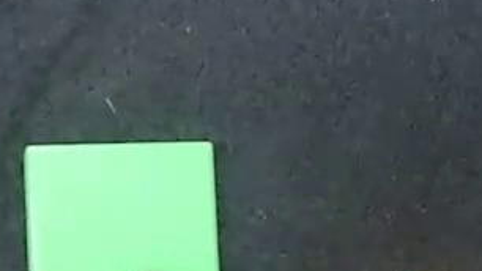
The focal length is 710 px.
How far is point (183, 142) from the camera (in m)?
0.142
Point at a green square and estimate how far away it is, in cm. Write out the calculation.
Location: (115, 210)
Opposite edges: (26, 240), (215, 234)
Size in pixels = sqrt((215 - 26)**2 + (240 - 234)**2) = 189 px
True size ~ 3.4 cm
Distance from the camera = focal length * true size / size in pixels = 710 * 3.4 / 189 = 12.8 cm
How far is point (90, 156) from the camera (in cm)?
12.8
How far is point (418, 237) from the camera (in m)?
0.152
